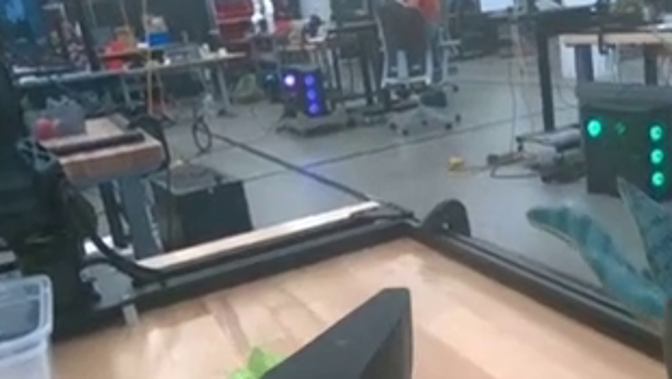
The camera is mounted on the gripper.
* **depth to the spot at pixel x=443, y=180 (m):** 4.12
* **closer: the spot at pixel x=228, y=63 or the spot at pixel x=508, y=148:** spot at pixel x=508, y=148
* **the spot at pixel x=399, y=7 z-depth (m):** 5.24
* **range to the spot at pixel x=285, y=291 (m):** 0.75
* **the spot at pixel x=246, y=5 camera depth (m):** 5.39
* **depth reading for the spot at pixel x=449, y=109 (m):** 5.20
